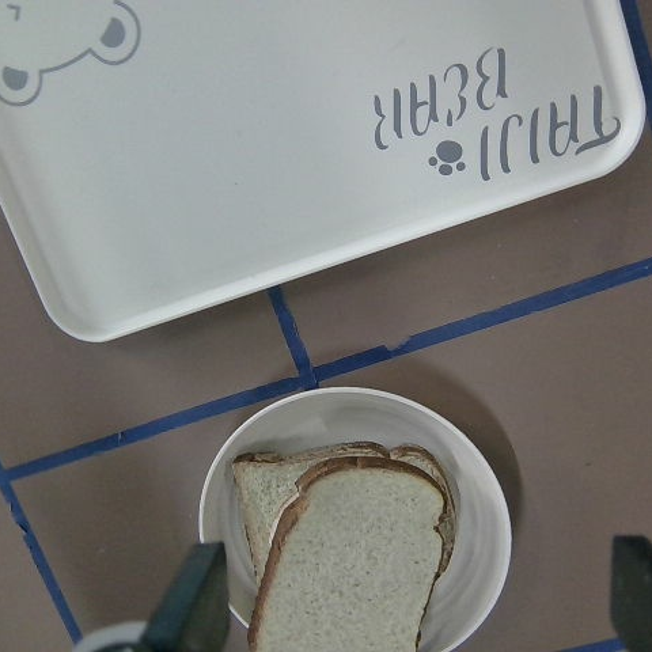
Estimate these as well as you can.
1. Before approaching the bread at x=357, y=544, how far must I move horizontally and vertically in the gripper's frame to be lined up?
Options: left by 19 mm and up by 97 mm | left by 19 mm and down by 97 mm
left by 19 mm and down by 97 mm
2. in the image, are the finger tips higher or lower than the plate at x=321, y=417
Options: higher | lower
lower
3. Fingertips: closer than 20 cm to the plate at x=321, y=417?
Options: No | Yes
No
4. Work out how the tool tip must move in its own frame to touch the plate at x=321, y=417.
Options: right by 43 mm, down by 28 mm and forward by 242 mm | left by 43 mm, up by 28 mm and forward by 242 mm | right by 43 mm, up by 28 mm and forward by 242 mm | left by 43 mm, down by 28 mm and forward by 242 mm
left by 43 mm, down by 28 mm and forward by 242 mm
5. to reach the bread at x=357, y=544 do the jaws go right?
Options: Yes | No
No
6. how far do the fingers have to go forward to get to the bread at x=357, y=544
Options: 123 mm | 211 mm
211 mm
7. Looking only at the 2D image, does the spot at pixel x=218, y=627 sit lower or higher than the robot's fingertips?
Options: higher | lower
lower
